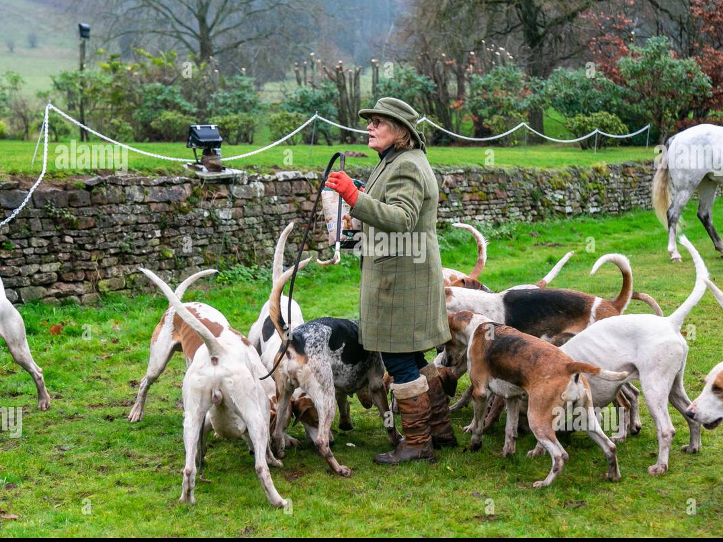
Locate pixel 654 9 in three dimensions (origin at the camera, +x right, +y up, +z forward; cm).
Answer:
(892, 797, 2513)

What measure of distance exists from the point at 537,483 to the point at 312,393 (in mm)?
1409

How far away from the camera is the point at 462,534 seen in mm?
4136

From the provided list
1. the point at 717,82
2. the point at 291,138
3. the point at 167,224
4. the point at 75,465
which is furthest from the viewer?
the point at 717,82

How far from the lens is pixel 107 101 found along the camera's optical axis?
17.9 meters

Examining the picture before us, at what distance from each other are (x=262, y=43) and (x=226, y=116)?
14.1m

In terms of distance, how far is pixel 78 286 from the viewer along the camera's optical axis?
354 inches

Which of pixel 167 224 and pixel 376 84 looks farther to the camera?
pixel 376 84

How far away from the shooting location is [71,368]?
7.26 metres

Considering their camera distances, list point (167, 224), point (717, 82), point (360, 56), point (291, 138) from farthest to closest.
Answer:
point (360, 56), point (717, 82), point (291, 138), point (167, 224)

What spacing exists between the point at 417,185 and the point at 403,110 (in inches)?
18.8

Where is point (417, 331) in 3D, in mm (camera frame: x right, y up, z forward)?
(328, -353, 4849)

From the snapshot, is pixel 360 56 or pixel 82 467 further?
pixel 360 56

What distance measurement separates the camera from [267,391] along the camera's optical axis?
201 inches

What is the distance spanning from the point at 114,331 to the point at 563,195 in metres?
9.55

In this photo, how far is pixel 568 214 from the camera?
601 inches

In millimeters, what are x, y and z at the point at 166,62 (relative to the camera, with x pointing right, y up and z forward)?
(-4658, 4976, 20080)

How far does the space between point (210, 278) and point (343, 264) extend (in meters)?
1.93

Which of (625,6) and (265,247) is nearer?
(265,247)

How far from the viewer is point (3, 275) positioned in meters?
8.37

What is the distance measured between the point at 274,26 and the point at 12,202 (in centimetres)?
2421

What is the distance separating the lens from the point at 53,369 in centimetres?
718

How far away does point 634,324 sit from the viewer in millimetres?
4956
